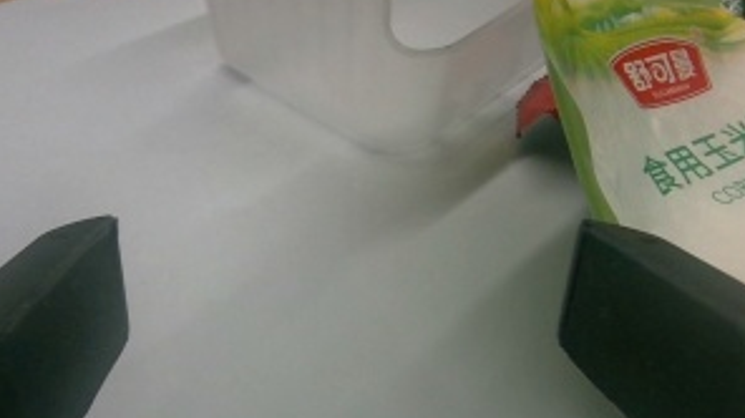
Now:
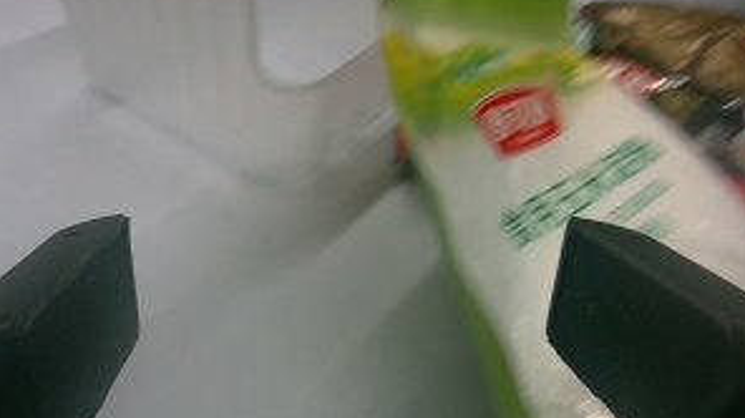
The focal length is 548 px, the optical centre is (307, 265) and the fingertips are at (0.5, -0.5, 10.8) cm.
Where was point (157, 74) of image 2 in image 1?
[286, 49]
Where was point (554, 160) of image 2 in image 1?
[702, 113]
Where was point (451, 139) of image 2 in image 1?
[590, 86]
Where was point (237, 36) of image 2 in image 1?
[370, 6]
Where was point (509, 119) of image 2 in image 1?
[652, 71]
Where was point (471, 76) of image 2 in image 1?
[612, 27]
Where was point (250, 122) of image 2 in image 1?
[376, 89]
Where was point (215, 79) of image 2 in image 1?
[344, 48]
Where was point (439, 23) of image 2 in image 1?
out of view
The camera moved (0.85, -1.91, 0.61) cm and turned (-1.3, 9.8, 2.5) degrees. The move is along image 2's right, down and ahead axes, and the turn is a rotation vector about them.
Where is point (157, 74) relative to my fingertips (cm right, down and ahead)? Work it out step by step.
In image 1: (286, 49)
Lens distortion: small
With the camera's turn undone = (286, 49) rotated by (1.3, -9.8, -2.5) degrees = (180, 33)
Disparity in y = 33 - 74 = -41 px
Pixels from centre = 33 - 265 = -232 px
Depth = (focal length * move down - pixels from centre * move ahead) / disparity = (548 * (-1.91) - (-232) * 0.61) / (-41) = (-1046.68 - (-141.52)) / (-41) = -905.16 / (-41) = 22.1 cm
Right of the camera = (x - centre x) * depth / focal length = (157 - 307) * 22.1 / 548 = -6.0 cm
Down from the camera = (y - centre y) * depth / focal length = (74 - 265) * 22.1 / 548 = -7.7 cm
From the fingertips = (right, down, depth) - fingertips = (-6.0, -7.7, 22.1) - (0.5, -0.5, 10.8) = (-6.5, -7.2, 11.3) cm
Between the fingers? no
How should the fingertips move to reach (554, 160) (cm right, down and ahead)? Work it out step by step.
In image 1: (702, 113)
Lens distortion: small
With the camera's turn undone = (702, 113) rotated by (1.3, -9.8, -2.5) degrees = (570, 101)
Disparity in y = 101 - 160 = -59 px
Pixels from centre = 101 - 265 = -164 px
Depth = (focal length * move down - pixels from centre * move ahead) / disparity = (548 * (-1.91) - (-164) * 0.61) / (-59) = (-1046.68 - (-100.04)) / (-59) = -946.64 / (-59) = 16.0 cm
Right of the camera = (x - centre x) * depth / focal length = (554 - 307) * 16.0 / 548 = 7.2 cm
Down from the camera = (y - centre y) * depth / focal length = (160 - 265) * 16.0 / 548 = -3.1 cm
From the fingertips = (right, down, depth) - fingertips = (7.2, -3.1, 16.0) - (0.5, -0.5, 10.8) = (6.7, -2.6, 5.2) cm
Between the fingers? no
